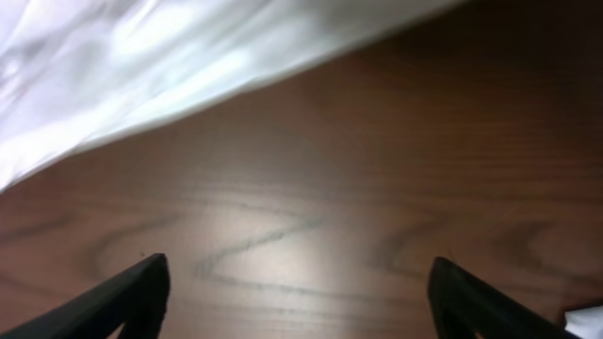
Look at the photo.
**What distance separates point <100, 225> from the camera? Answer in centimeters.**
23.8

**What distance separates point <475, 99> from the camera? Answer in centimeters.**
20.4

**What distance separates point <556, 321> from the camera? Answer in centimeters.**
23.4

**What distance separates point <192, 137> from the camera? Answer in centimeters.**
21.9

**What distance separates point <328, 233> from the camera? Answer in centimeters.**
22.9

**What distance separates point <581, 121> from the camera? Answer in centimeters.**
20.3

